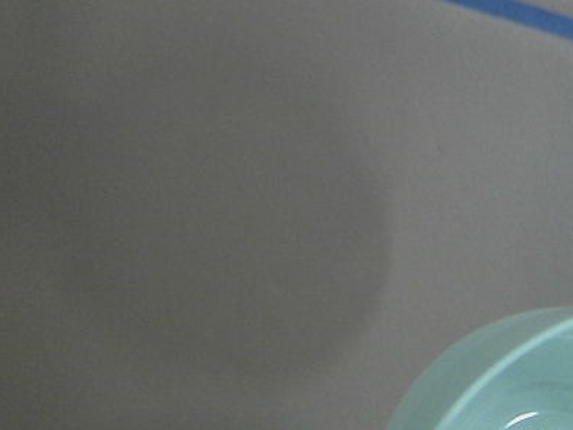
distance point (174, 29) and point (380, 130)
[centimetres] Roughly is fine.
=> 9 cm
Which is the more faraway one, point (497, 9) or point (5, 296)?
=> point (497, 9)
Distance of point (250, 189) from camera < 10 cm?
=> no
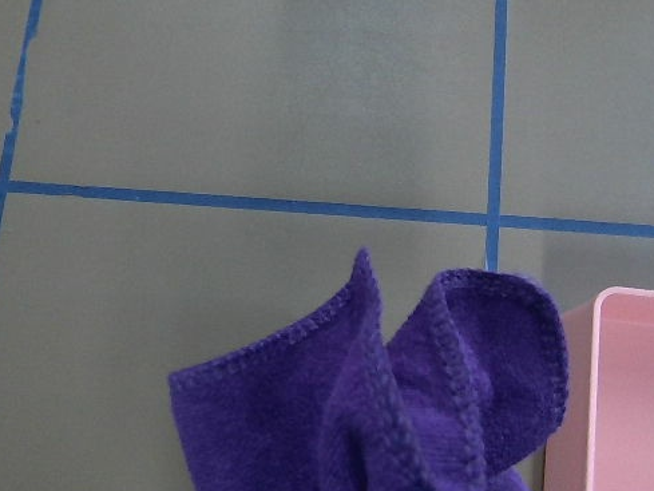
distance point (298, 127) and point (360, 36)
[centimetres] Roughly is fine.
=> 10 cm
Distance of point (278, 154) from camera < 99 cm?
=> yes
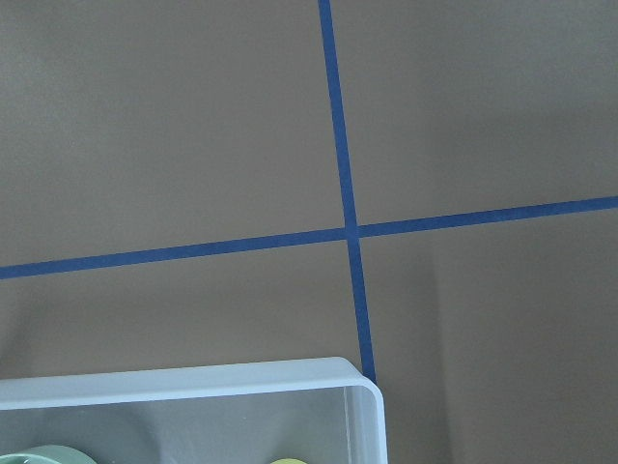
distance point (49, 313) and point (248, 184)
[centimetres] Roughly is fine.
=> 19 cm
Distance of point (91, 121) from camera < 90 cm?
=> yes
